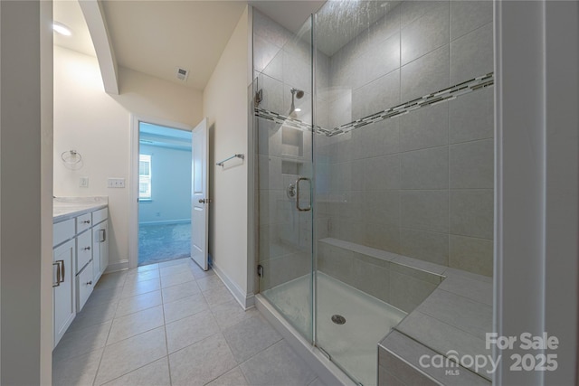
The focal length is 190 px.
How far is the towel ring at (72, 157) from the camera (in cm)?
202.1
